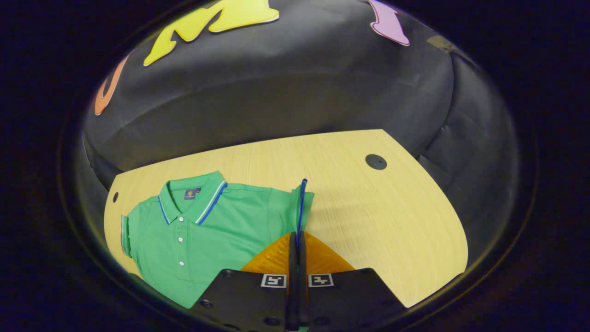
Question: The black booth wall located at (276, 105) is how far from the camera (m)? Leave out the unit.
Answer: 0.320

Question: The wooden bench located at (378, 222) is how far from the camera (m)? Leave out the unit.
Answer: 0.204

Question: The surface at (280, 255) is how far from the camera (m)? Leave out the unit.
Answer: 0.096

Question: The surface at (261, 145) is how far from the camera (m)? Leave out the unit.
Answer: 0.377

